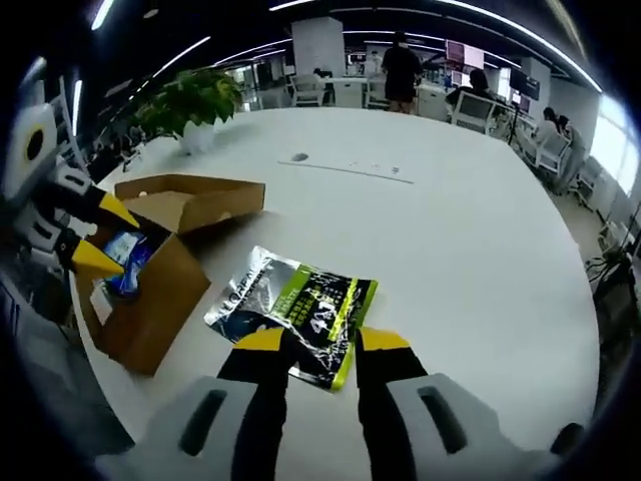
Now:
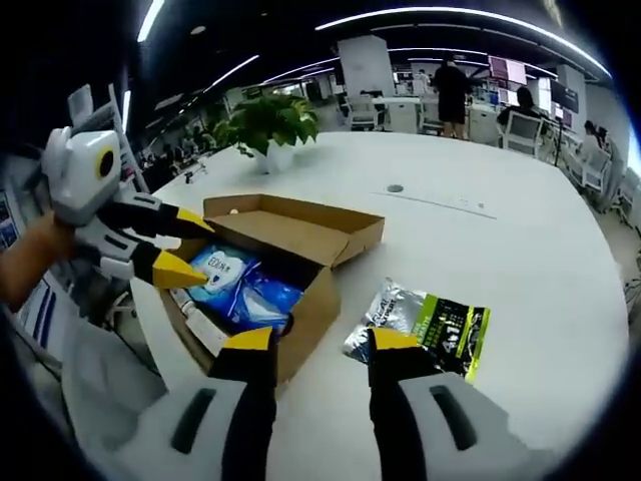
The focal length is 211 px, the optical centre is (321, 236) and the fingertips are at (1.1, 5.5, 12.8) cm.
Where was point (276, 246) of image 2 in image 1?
[146, 218]
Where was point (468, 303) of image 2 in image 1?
[351, 275]
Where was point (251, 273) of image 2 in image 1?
[138, 248]
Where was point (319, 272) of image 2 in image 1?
[167, 239]
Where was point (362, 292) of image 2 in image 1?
[233, 262]
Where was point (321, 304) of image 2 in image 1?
[175, 272]
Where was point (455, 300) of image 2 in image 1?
[335, 271]
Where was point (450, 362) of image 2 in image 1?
[319, 344]
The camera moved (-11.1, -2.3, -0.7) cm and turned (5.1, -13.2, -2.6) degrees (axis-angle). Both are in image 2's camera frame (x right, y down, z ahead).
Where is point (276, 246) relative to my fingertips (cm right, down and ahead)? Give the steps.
In image 1: (146, 218)
Lens distortion: too large to triangulate
Depth ≈ 25.2 cm
Right of the camera = (x - centre x) × depth / focal length = (276 - 321) × 25.2 / 211 = -5.4 cm
Down from the camera = (y - centre y) × depth / focal length = (246 - 236) × 25.2 / 211 = 1.2 cm
Offset = (right, down, depth) - fingertips = (-5.4, 1.2, 25.2) - (1.1, 5.5, 12.8) = (-6.5, -4.3, 12.4) cm
Between the fingers? no
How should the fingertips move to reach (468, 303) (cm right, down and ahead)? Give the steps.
In image 1: (351, 275)
Lens distortion: too large to triangulate
Depth ≈ 22.0 cm
Right of the camera ≈ 19.5 cm
Down from the camera ≈ 8.8 cm
Offset = (right, down, depth) - fingertips = (19.5, 8.8, 22.0) - (1.1, 5.5, 12.8) = (18.4, 3.3, 9.2) cm
Between the fingers? no
